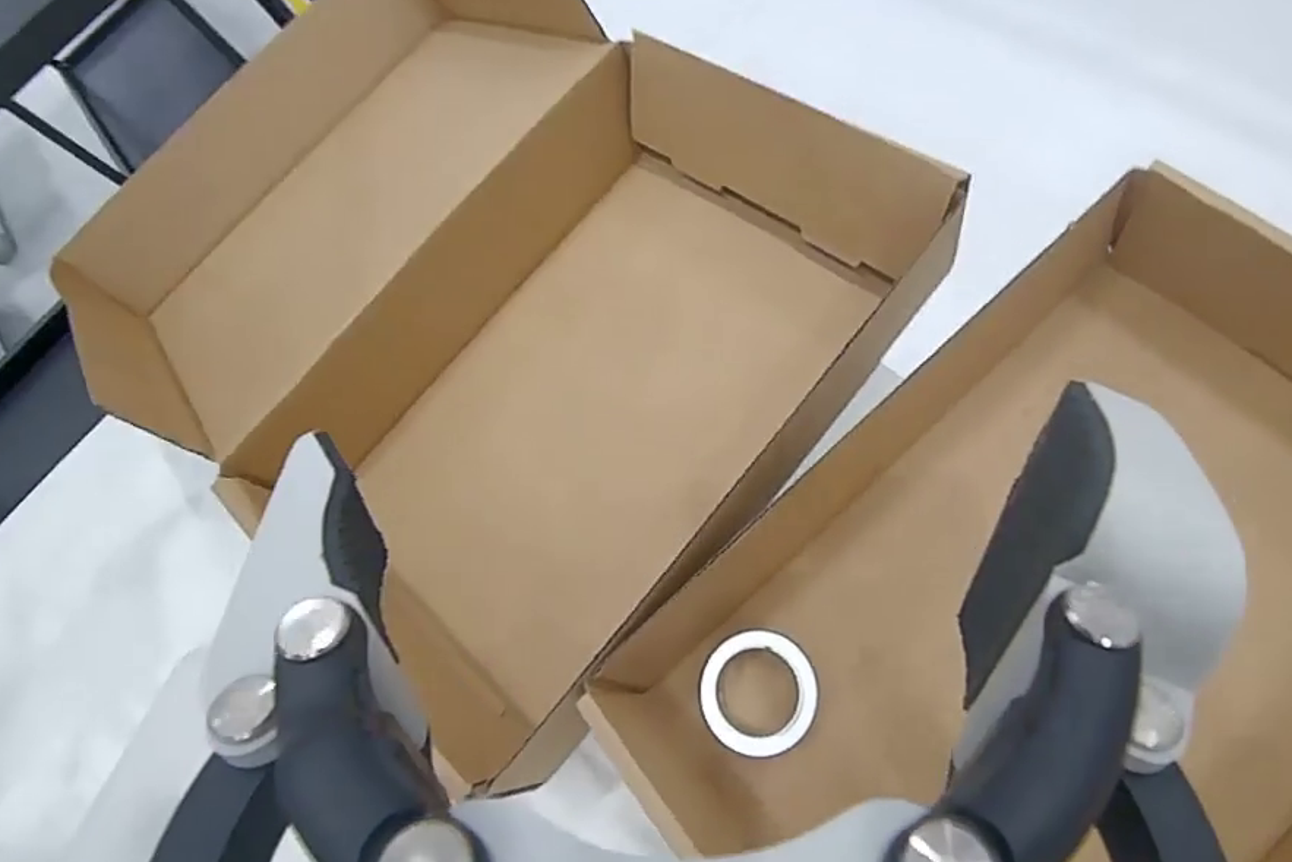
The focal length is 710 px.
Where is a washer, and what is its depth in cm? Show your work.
Position in the image: (771, 643)
Endpoints: (699, 688), (817, 699)
Apparent size = √((817 - 699)² + (699 - 688)²) = 119 px
True size ≈ 5.0 cm
Distance = focal length × true size / apparent size = 710 × 5.0 / 119 = 29.8 cm
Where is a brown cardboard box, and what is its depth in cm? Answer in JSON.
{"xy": [569, 289], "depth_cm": 41.2}
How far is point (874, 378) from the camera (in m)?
0.36
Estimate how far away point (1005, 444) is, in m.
0.32
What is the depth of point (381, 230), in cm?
40.6
